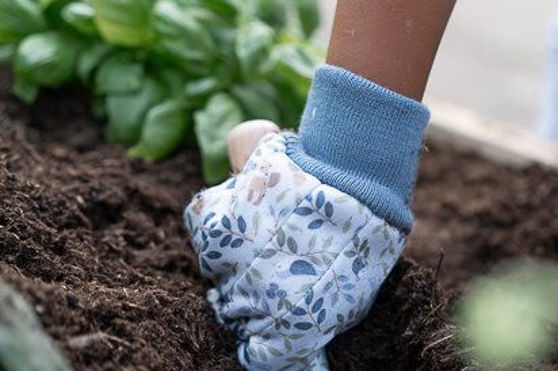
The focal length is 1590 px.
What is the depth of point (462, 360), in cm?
75.3
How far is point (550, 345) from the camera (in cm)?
76.1
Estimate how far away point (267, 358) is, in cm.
76.0
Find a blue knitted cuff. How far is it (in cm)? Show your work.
Location: (362, 141)
Opposite edges: (316, 72), (412, 222)
Span in the image = √((412 - 316)² + (222 - 72)²) = 178 px
Physical span ≈ 8.5 cm
Distance from the camera = focal length × physical span / span in the image = 1590 × 8.5 / 178 = 75.9 cm
